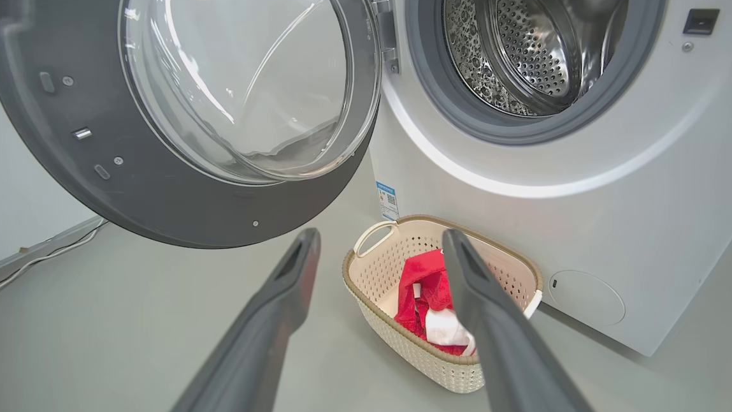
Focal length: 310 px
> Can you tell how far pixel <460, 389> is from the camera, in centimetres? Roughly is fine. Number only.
43
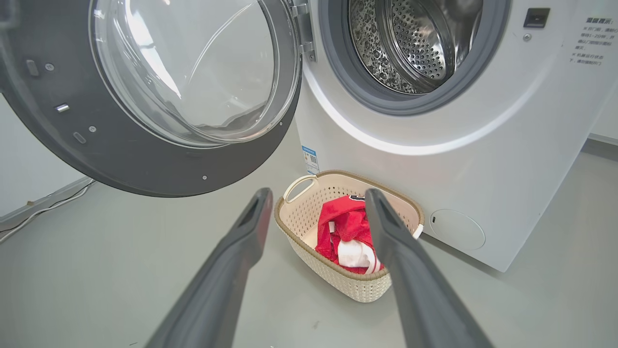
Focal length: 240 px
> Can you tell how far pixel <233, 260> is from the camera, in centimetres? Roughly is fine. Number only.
8
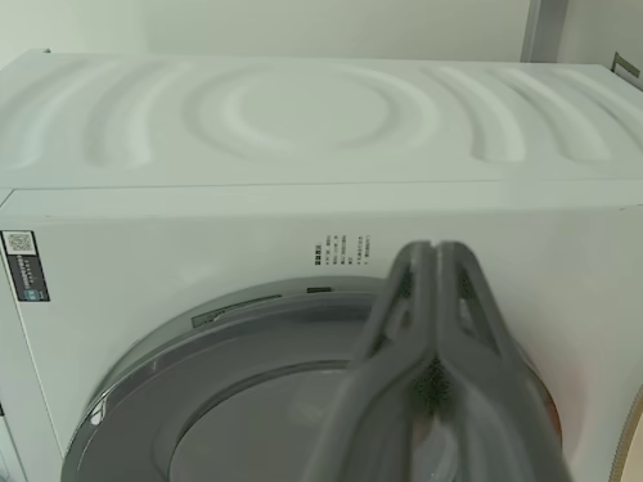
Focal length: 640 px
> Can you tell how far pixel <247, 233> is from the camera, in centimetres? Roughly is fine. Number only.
54
